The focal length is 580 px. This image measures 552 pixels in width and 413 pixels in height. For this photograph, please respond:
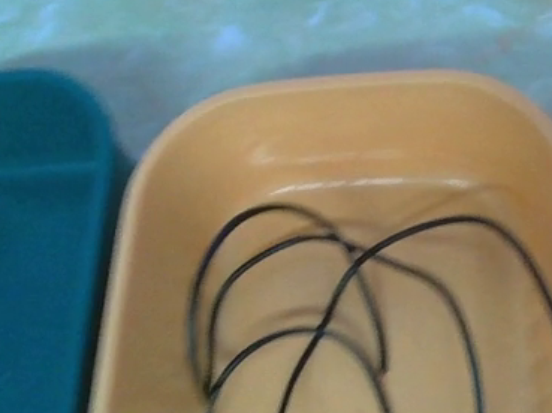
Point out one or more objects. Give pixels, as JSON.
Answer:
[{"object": "black cable", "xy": [358, 259]}]

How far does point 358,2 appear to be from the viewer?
1.051 ft

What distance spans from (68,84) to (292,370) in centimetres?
15.3

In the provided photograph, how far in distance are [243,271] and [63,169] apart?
4.59 inches

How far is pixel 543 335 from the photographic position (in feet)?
0.703

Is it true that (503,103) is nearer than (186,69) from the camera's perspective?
Yes

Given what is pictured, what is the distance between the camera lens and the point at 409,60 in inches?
11.68

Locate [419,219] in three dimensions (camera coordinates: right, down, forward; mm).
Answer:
(64, 6, 256)

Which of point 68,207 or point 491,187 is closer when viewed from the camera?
point 491,187

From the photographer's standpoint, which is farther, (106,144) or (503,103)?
(106,144)

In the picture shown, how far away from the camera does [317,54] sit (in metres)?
0.314

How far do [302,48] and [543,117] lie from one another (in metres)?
0.156

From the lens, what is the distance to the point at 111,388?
0.668 feet

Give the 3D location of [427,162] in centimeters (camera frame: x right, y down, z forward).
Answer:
(6.6, -1.9, 25.0)

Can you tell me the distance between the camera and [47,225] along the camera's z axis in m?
0.316

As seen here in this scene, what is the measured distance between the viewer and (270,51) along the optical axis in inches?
12.77

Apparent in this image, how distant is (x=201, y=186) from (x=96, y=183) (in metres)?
0.043

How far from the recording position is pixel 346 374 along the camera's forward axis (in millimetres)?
240
